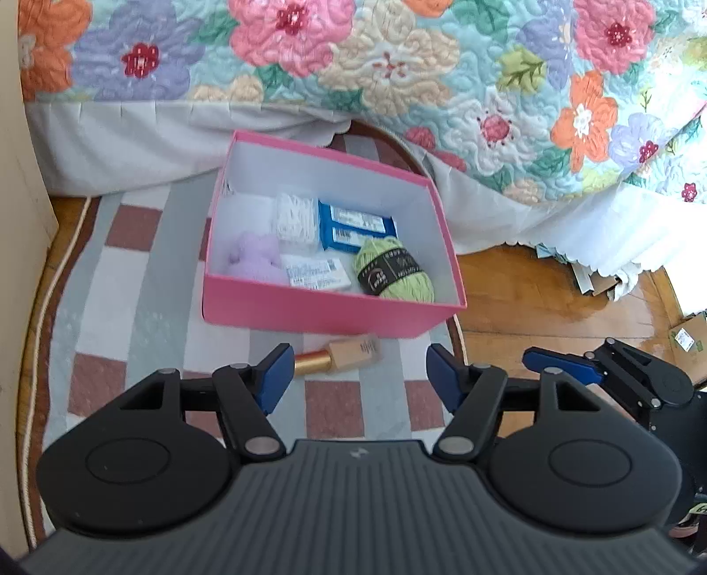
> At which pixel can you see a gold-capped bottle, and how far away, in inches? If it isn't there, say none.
x=340, y=357, 14 inches
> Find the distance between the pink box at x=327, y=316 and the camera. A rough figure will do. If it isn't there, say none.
The distance between the lens and the pink box at x=327, y=316 is 14 inches.
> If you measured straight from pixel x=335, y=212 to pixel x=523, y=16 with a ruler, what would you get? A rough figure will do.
The estimated distance from pixel x=523, y=16 to pixel x=335, y=212 is 15 inches.
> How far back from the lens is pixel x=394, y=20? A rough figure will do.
Pixel x=394, y=20 sits 11 inches from the camera.
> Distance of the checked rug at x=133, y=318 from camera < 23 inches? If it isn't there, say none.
Yes
